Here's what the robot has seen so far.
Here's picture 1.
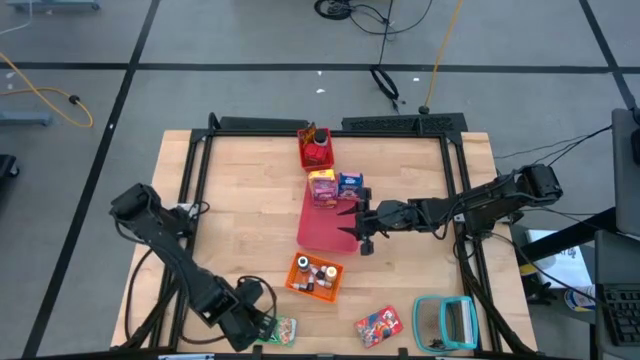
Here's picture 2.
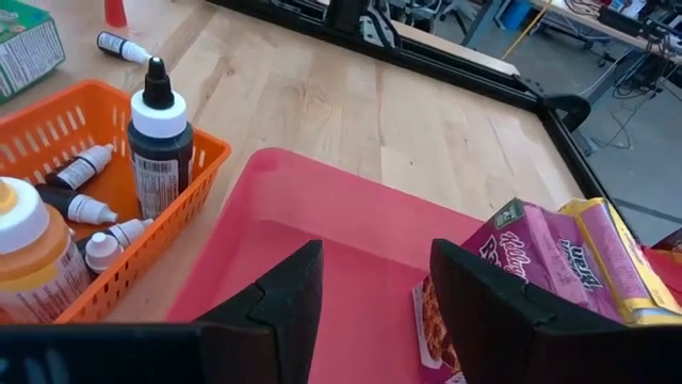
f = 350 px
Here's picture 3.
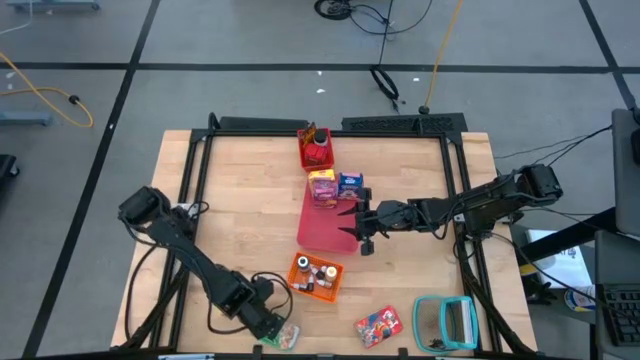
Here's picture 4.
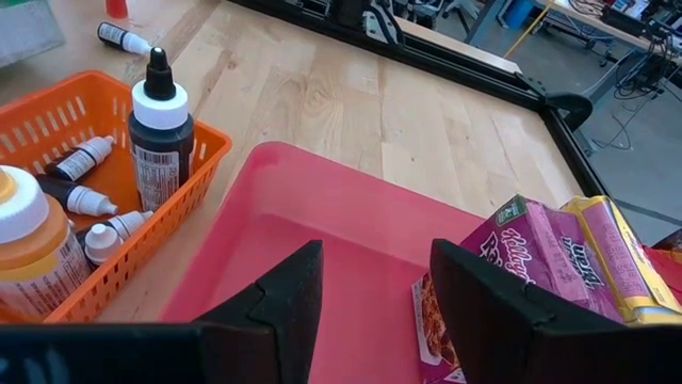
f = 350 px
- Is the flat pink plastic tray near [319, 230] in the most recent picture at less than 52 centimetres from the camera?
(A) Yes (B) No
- (A) Yes
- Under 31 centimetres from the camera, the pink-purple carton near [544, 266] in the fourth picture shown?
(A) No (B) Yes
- (B) Yes
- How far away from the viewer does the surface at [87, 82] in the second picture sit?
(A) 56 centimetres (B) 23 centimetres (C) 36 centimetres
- (B) 23 centimetres
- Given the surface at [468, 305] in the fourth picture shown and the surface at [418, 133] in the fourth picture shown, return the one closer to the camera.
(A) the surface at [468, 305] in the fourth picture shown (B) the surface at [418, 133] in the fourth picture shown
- (A) the surface at [468, 305] in the fourth picture shown
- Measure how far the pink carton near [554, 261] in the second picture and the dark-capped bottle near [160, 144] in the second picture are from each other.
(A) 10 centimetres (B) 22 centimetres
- (B) 22 centimetres
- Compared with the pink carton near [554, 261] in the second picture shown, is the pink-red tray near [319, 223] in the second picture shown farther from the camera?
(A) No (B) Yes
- (B) Yes
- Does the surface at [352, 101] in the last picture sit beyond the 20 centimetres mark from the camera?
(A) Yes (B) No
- (A) Yes
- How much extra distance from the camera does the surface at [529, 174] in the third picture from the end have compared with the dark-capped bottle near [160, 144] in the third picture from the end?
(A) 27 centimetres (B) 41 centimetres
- (A) 27 centimetres
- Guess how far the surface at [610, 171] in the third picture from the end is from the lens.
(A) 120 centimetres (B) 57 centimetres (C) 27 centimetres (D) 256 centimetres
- (D) 256 centimetres
